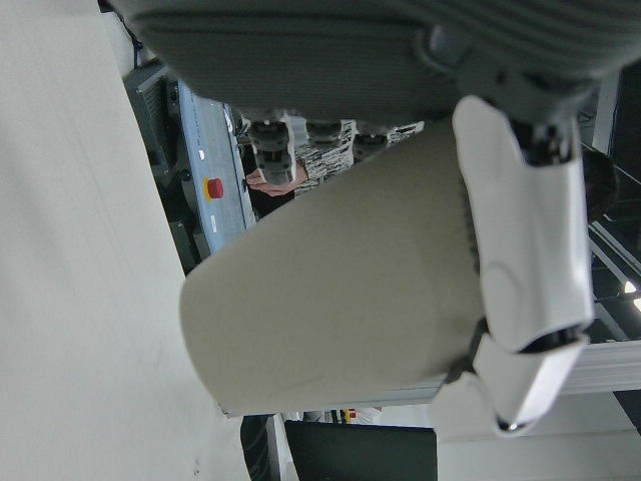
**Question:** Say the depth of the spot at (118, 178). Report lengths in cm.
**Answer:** 46.3 centimetres

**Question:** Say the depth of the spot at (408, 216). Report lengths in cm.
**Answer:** 10.7 centimetres

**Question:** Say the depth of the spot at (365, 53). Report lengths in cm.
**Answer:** 7.7 centimetres

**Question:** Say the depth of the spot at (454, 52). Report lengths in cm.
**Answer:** 7.4 centimetres

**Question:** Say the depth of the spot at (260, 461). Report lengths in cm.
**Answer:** 88.4 centimetres

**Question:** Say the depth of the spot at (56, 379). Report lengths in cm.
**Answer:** 34.9 centimetres

